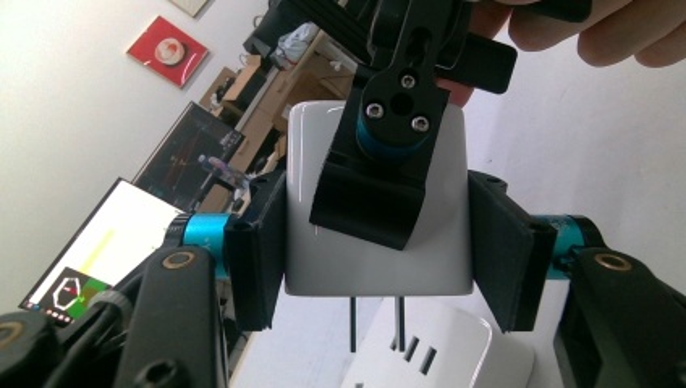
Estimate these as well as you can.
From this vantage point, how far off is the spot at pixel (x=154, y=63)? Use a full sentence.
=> The range from the camera to the spot at pixel (x=154, y=63) is 2.9 meters.
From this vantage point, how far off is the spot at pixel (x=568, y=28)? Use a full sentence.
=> The range from the camera to the spot at pixel (x=568, y=28) is 0.1 meters.
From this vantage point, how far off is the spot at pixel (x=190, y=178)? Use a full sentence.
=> The range from the camera to the spot at pixel (x=190, y=178) is 1.7 meters.
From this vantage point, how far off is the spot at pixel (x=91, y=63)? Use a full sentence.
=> The range from the camera to the spot at pixel (x=91, y=63) is 2.7 meters.
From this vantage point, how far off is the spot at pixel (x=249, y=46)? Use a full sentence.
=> The range from the camera to the spot at pixel (x=249, y=46) is 2.6 meters.
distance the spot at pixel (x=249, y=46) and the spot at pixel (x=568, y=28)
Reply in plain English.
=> Straight-line distance, the spot at pixel (x=249, y=46) to the spot at pixel (x=568, y=28): 2.8 meters.
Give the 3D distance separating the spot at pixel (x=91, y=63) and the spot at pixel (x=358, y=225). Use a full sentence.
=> The spot at pixel (x=358, y=225) lies at a distance from the spot at pixel (x=91, y=63) of about 3.4 meters.
